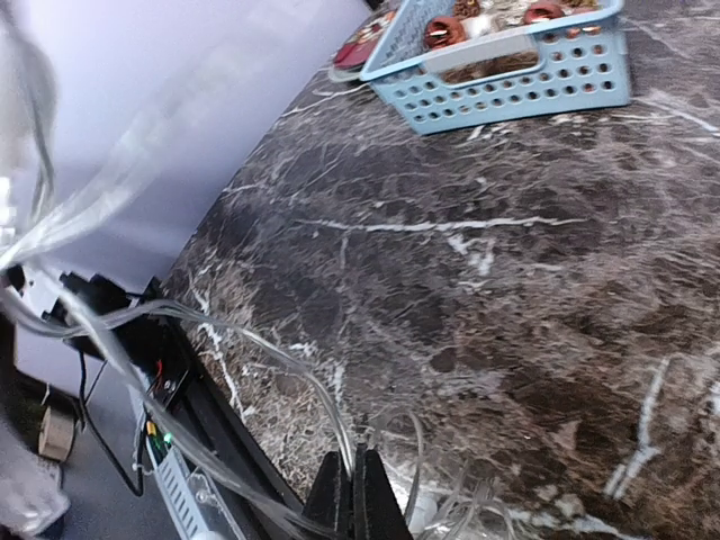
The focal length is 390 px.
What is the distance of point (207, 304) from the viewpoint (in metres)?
0.434

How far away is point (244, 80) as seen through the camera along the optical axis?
2.020 feet

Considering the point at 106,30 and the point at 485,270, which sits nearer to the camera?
the point at 485,270

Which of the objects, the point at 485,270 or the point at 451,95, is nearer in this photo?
the point at 485,270

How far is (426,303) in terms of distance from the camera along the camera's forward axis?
24.6 cm

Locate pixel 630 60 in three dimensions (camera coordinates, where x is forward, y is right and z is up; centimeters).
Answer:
(22.7, 23.2, 17.4)

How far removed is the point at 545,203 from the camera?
0.225 metres

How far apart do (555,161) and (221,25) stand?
604mm

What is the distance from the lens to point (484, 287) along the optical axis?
0.740 ft

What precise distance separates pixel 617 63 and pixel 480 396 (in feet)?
0.748

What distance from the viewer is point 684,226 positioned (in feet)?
0.513

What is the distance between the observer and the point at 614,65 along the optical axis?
7.35 inches

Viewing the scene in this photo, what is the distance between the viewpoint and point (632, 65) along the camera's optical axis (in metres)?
0.223

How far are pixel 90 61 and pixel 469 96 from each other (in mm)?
565

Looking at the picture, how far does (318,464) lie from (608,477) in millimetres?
174

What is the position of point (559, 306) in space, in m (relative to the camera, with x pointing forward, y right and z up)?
(0.188, 0.114, -0.020)

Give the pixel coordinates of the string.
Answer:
(325,410)

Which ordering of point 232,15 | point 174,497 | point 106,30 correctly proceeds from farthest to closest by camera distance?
point 232,15 > point 106,30 > point 174,497
